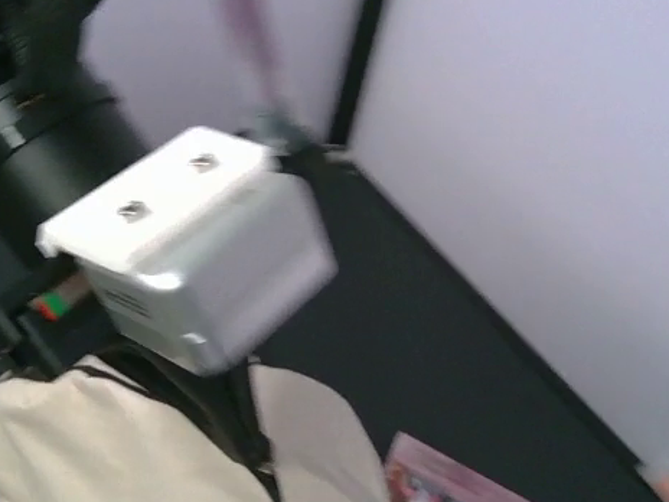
For the spot at (492, 501) versus the spot at (613, 434), closer to the camera is the spot at (492, 501).
The image puts the spot at (470, 300) at a depth of 30.3 inches.
The vector from the spot at (323, 192) to the spot at (587, 163) has a length of 13.4 inches.
In this image, the depth of the spot at (587, 163) is roughly 25.9 inches.
Of the pair the spot at (323, 192) and the spot at (62, 270), the one farther out is the spot at (323, 192).
The range from the camera to the spot at (56, 254) is 5.6 inches.
The spot at (56, 254) lies at a distance from the spot at (470, 300) of about 26.3 inches.
